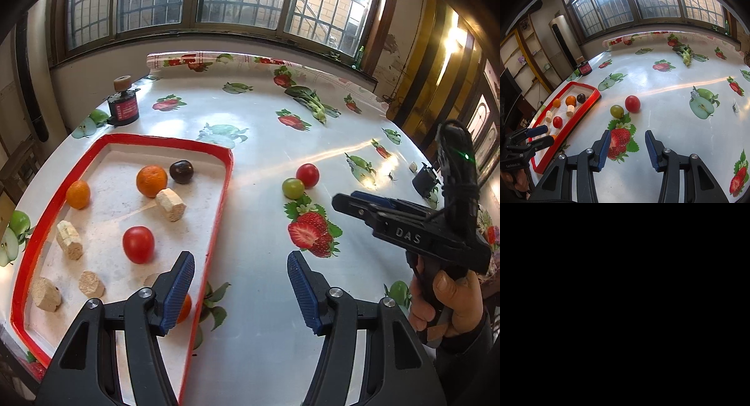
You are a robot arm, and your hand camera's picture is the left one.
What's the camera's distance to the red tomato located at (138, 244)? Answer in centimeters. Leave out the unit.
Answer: 14.6
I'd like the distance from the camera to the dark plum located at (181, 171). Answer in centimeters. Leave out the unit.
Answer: 21.2
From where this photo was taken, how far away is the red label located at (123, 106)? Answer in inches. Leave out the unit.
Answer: 10.5
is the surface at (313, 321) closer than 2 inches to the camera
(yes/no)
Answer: no
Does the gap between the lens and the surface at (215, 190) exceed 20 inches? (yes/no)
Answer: no
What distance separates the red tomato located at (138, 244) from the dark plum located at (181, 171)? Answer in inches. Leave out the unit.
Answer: 3.9
